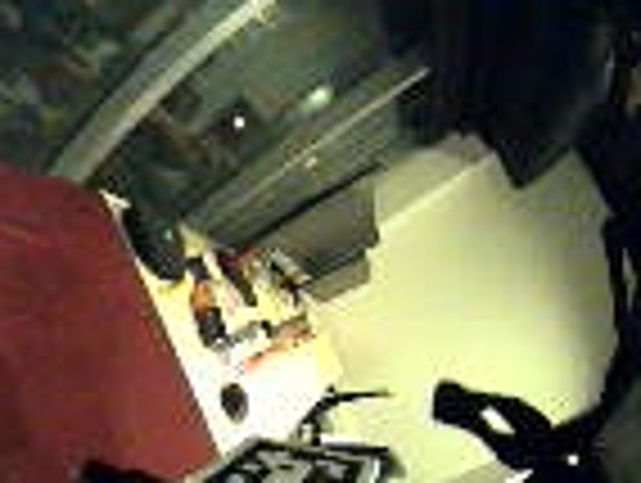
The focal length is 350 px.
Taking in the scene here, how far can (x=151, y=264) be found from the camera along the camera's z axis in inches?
29.64

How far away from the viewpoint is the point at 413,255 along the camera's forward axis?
2383 millimetres

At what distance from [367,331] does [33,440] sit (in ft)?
7.44

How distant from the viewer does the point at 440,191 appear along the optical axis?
2.38 m

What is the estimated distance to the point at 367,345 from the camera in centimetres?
239.3

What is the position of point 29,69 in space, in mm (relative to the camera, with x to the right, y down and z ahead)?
(-720, -579, 776)

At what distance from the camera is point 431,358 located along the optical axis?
91.86 inches

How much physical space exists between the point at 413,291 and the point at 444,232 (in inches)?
16.32

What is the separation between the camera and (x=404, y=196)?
237.4 cm

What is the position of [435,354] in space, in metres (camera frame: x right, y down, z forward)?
(0.780, 0.656, 2.329)

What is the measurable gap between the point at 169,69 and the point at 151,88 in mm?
80

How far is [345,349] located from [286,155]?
1.30 m

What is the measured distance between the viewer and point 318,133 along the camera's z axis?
1.80 m

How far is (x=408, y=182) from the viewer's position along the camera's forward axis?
7.803 ft

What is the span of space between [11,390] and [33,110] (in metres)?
1.02

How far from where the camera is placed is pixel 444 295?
234.4 centimetres

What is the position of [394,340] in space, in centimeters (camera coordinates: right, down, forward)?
(50.7, 60.3, 237.4)

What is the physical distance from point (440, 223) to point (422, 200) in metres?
0.17
